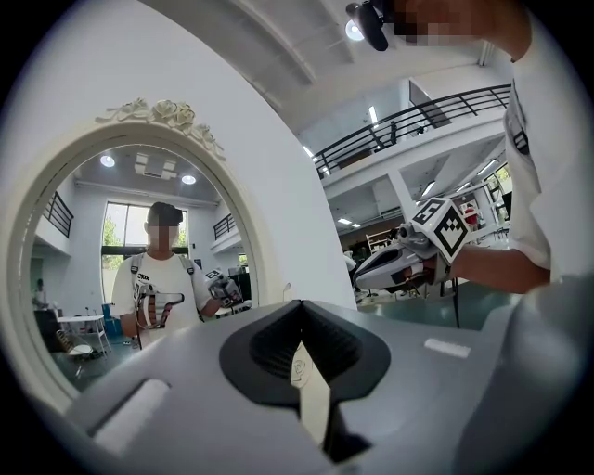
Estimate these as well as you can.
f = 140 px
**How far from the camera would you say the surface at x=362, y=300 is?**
Roughly 329.7cm.

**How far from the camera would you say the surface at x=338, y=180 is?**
Roughly 273.4cm.

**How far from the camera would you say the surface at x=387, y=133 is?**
Roughly 239.1cm.

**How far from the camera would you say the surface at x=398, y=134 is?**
Roughly 236.2cm.

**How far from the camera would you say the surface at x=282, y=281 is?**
Roughly 34.4cm.

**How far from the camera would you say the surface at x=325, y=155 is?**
Roughly 320.4cm.

